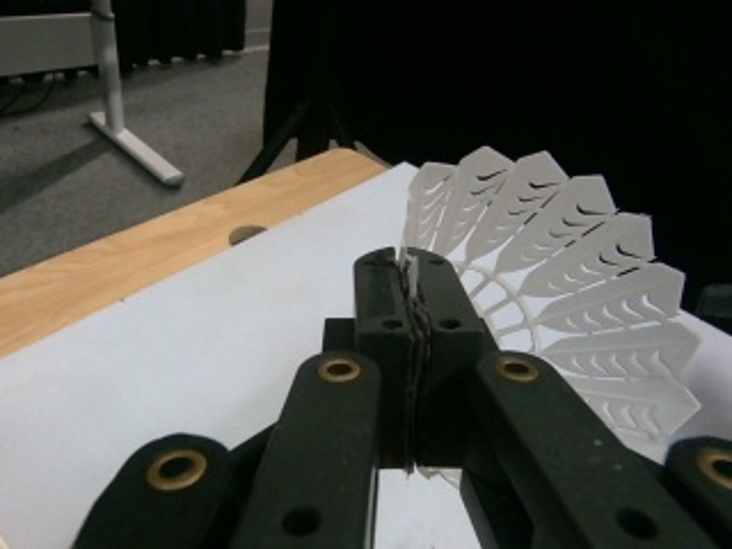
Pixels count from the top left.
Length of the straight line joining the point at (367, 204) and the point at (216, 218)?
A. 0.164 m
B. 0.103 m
A
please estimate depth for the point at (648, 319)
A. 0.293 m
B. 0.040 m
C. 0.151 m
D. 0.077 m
C
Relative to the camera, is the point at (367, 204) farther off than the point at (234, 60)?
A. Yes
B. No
B
